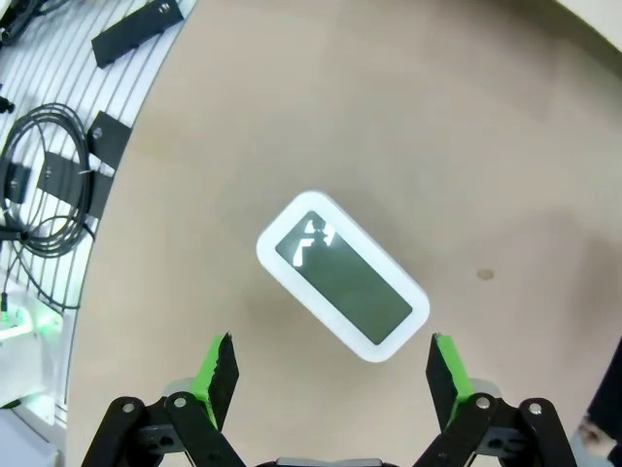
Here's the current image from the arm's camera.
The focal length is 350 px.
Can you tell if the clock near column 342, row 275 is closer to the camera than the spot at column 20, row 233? yes
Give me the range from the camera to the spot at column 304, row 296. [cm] about 21.5 cm
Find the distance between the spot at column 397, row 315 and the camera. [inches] about 8.3 in
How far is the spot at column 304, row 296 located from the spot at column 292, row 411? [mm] about 112 mm
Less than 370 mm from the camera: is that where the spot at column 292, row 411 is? yes
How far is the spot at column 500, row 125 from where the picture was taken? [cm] about 22.9 cm
